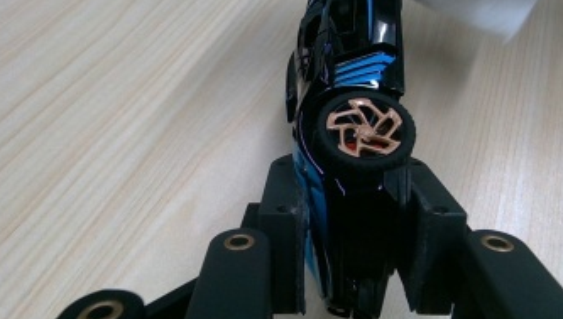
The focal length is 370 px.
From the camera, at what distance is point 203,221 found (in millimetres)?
145

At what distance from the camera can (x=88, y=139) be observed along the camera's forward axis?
0.575ft

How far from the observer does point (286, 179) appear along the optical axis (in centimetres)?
8.8

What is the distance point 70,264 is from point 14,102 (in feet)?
0.34

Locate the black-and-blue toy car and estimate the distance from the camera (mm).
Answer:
[352, 125], 76 mm

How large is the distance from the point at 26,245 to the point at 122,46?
0.11 metres

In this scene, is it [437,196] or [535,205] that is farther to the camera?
[535,205]

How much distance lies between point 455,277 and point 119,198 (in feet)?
0.43

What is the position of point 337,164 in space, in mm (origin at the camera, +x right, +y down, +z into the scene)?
(12, 1, 75)

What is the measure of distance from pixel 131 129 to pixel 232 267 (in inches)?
5.15

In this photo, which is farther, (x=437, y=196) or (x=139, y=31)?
(x=139, y=31)

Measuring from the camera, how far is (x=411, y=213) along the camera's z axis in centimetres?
7.8

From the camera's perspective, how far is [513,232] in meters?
0.13

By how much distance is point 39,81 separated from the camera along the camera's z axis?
201 mm

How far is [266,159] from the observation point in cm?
15.7

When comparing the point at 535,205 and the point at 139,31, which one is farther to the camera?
the point at 139,31

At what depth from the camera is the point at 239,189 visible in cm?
15.0

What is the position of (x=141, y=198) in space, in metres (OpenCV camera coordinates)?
(-0.057, 0.016, 0.154)
